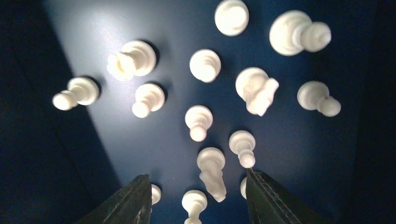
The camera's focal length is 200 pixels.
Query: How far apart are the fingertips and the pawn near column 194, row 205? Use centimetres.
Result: 5.1 cm
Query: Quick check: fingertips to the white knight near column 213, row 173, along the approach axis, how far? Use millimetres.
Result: 16 mm
